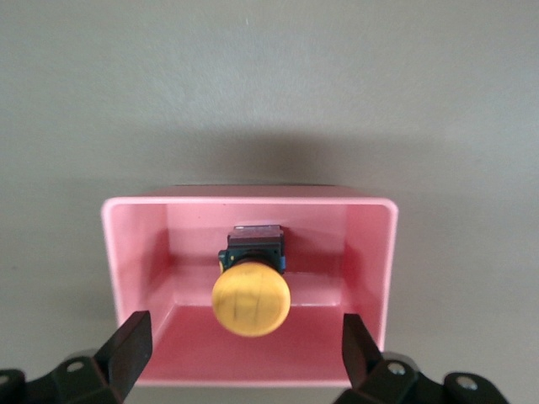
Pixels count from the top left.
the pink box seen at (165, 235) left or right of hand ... left
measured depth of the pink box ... 9.0 inches
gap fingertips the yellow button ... 0.6 inches
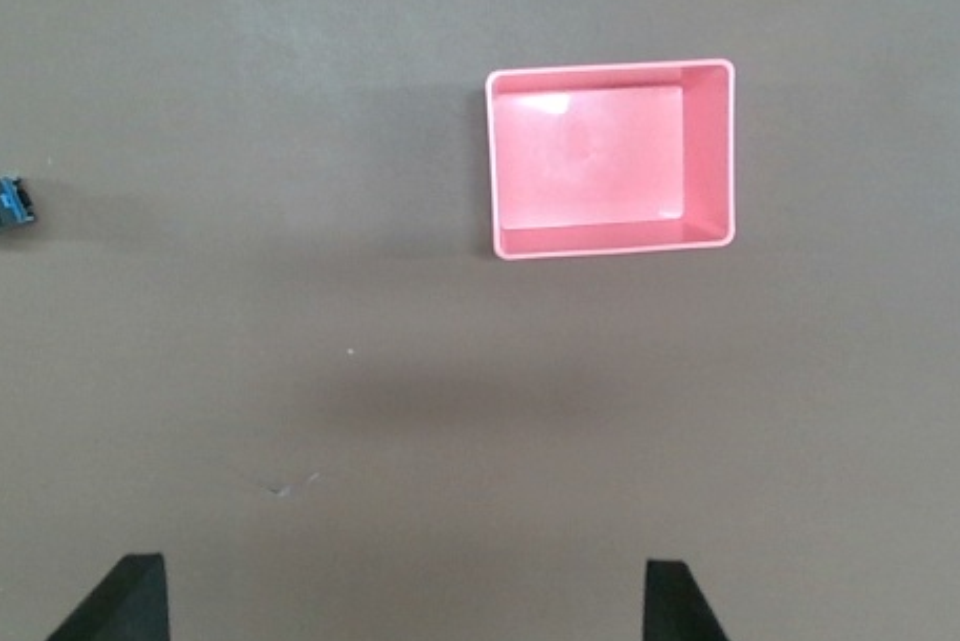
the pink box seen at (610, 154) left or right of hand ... right
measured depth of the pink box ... 21.5 inches
